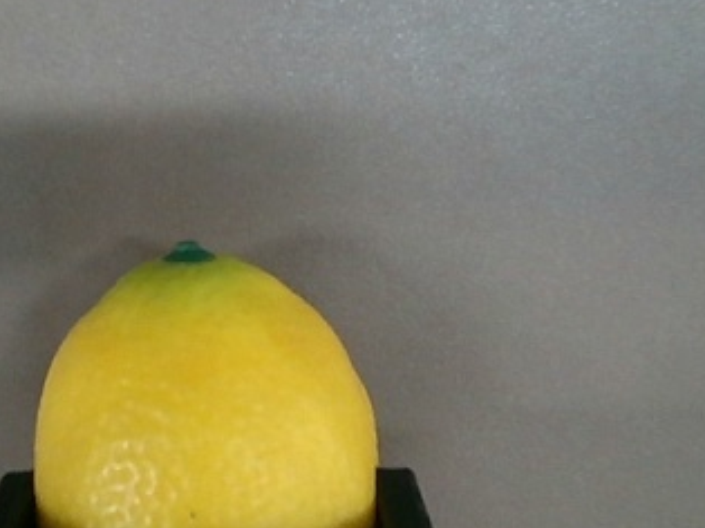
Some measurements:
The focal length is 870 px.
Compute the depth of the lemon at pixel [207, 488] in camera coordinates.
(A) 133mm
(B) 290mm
(A) 133mm

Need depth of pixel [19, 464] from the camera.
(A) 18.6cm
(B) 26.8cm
(A) 18.6cm

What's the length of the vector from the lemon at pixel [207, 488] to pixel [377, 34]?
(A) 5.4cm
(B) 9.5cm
(B) 9.5cm

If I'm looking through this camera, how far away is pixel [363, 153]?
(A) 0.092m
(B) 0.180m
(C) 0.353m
(B) 0.180m

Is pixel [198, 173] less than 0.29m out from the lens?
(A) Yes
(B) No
(A) Yes

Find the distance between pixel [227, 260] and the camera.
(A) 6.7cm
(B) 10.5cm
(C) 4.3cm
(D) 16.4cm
(D) 16.4cm

